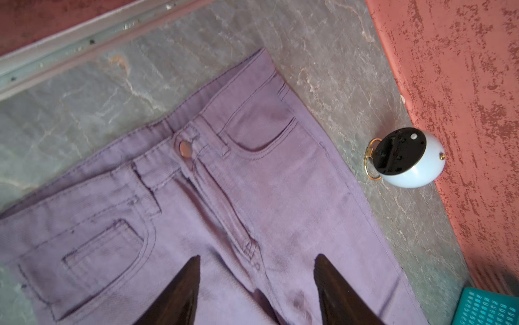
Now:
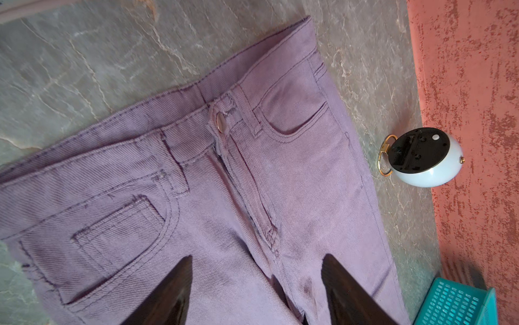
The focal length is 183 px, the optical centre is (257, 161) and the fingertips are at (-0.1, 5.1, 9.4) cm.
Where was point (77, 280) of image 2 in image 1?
[67, 298]
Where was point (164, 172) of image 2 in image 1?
[137, 197]
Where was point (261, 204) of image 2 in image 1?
[236, 219]
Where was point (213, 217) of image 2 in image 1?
[188, 234]
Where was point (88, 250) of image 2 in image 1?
[76, 270]
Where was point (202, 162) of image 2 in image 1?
[169, 186]
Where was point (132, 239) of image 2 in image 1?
[115, 258]
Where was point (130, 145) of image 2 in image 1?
[107, 177]
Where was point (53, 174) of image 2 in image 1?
[45, 207]
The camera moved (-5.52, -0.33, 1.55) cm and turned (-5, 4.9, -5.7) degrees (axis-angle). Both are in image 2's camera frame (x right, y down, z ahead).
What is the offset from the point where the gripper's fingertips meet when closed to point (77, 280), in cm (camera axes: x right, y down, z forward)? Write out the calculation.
Same point in image 1: (67, 298)
Lens distortion: small
Corrected for the turn = (67, 298) rotated by (5, -4.9, 5.7) degrees = (31, 266)
Shift in x = 31 − 77 = -46 px
Pixels from centre = 31 − 257 = -226 px
Depth = (focal length × move right − pixels from centre × move ahead) ÷ shift = (183 × (-5.52) − (-226) × 1.55) ÷ (-46) = (-1010.16 − (-350.3)) ÷ (-46) = -659.86 ÷ (-46) = 14.3 cm
Right of the camera ≈ -14.2 cm
Down from the camera ≈ 8.7 cm
From the fingertips = (right, down, depth) − fingertips = (-14.2, 8.7, 14.3) − (-0.1, 5.1, 9.4) = (-14.1, 3.6, 4.9) cm
Between the fingers? no
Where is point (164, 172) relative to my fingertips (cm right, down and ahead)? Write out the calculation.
Same point in image 1: (137, 197)
Lens distortion: small
Corrected for the turn = (137, 197) rotated by (5, -4.9, 5.7) degrees = (112, 169)
Shift in x = 112 − 164 = -52 px
Pixels from centre = 112 − 257 = -145 px
Depth = (focal length × move right − pixels from centre × move ahead) ÷ shift = (183 × (-5.52) − (-145) × 1.55) ÷ (-52) = (-1010.16 − (-224.75)) ÷ (-52) = -785.41 ÷ (-52) = 15.1 cm
Right of the camera = (x − centre x) × depth ÷ focal length = (164 − 257) × 15.1 ÷ 183 = -7.7 cm
Down from the camera = (y − centre y) × depth ÷ focal length = (172 − 161) × 15.1 ÷ 183 = 0.9 cm
From the fingertips = (right, down, depth) − fingertips = (-7.7, 0.9, 15.1) − (-0.1, 5.1, 9.4) = (-7.6, -4.2, 5.7) cm
Between the fingers? no
